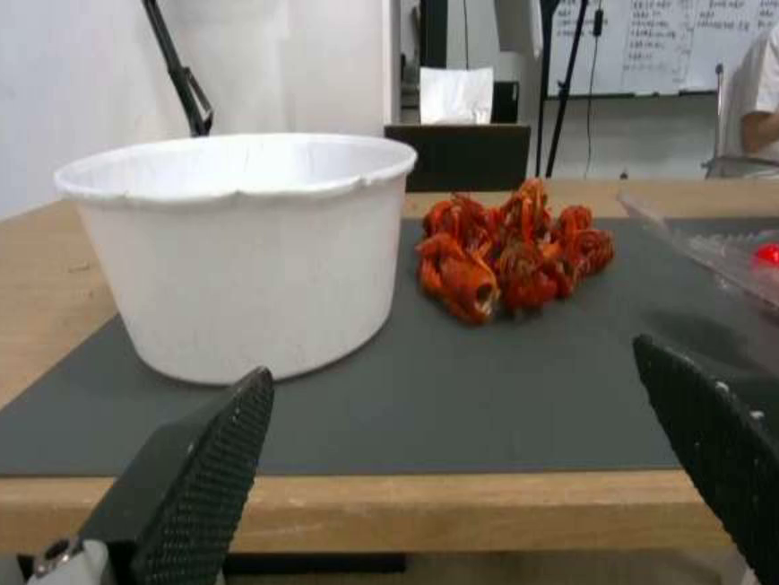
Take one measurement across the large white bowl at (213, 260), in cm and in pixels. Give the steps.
Physical size ~ 17.7 cm
Edge pixels: (104, 271), (398, 243)
Apparent size = sqrt((398 - 104)**2 + (271 - 243)**2) = 295 px
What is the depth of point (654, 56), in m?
2.39
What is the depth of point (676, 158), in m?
2.69
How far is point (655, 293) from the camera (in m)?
0.37
